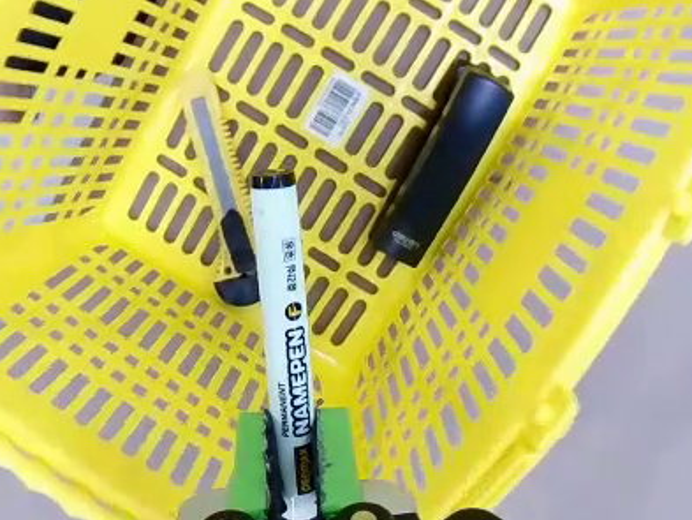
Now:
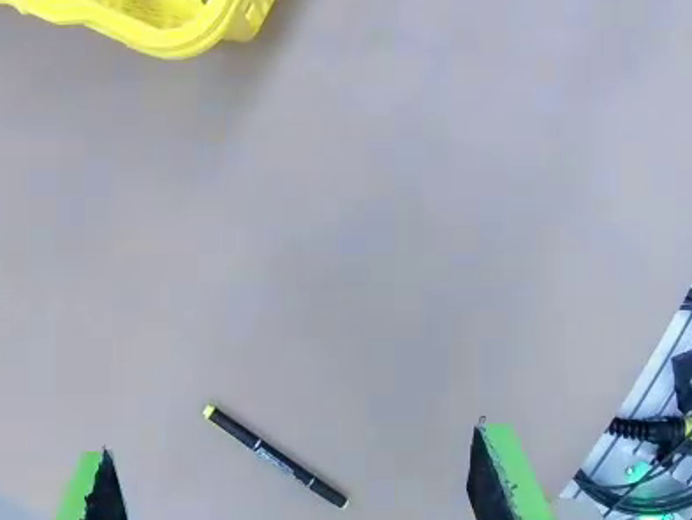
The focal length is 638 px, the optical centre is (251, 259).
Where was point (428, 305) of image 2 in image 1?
out of view
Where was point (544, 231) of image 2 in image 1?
out of view
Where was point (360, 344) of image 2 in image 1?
out of view
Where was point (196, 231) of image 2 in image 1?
out of view
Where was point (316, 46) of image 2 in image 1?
hidden
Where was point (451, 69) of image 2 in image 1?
hidden
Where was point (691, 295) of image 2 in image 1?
out of view
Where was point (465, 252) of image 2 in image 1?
out of view
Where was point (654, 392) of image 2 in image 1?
out of view
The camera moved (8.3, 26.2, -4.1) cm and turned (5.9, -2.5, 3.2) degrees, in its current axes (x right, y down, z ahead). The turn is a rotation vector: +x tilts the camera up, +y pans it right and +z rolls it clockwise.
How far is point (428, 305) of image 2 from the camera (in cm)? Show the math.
Same point in image 1: out of view, so can't triangulate
Depth ≈ 44.0 cm
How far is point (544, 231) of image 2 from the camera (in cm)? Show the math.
Same point in image 1: out of view, so can't triangulate
Depth ≈ 41.5 cm
